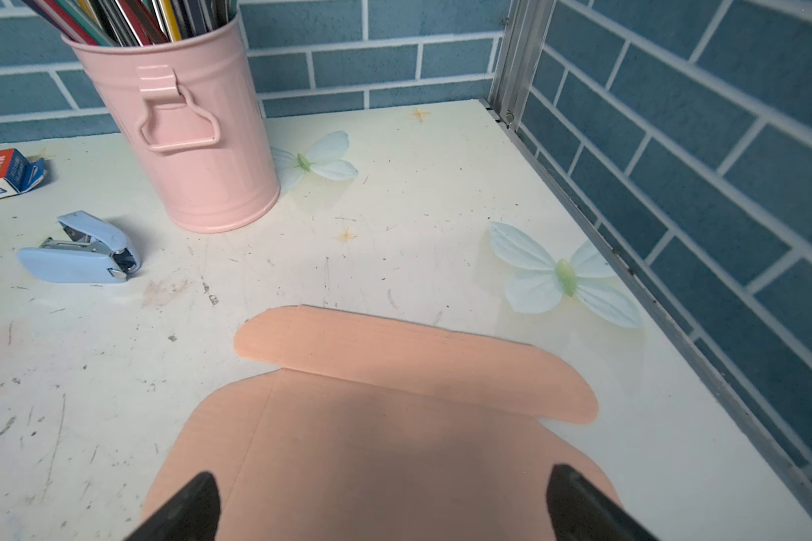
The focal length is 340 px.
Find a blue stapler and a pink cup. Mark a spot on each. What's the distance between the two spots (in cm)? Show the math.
Blue stapler: pixel (100, 255), depth ≈ 21.4 cm
Pink cup: pixel (176, 91), depth ≈ 18.4 cm
Difference in the image plane ≈ 10.5 cm
Depth difference = 21.4 − 18.4 = 3.0 cm
Distance = √(difference in the image plane² + depth difference²) = √(10.5² + 3.0²) = 10.9 cm
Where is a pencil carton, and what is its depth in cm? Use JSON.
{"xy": [7, 170], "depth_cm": 28.2}
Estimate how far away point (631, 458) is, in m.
0.170
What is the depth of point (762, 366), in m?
0.221
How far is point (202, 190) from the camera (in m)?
0.232
